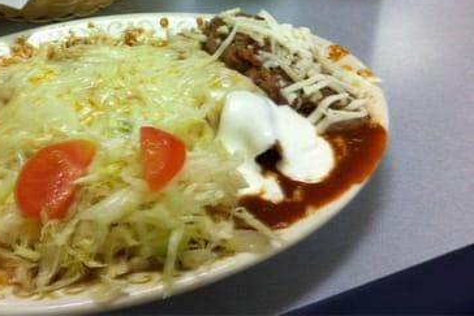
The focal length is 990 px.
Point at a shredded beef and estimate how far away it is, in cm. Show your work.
Location: (261, 73)
Edge pixels: (203, 29), (350, 128)
Size in pixels = √((350 − 203)² + (128 − 29)²) = 177 px
Actual size ≈ 9.6 cm
Depth = focal length × actual size / size in pixels = 990 × 9.6 / 177 = 53.7 cm
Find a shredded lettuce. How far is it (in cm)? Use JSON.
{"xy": [113, 173], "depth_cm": 45.8}
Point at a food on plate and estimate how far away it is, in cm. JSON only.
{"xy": [110, 151], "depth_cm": 46.8}
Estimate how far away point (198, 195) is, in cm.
44.8
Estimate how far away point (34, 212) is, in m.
0.45
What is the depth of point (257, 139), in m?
0.48
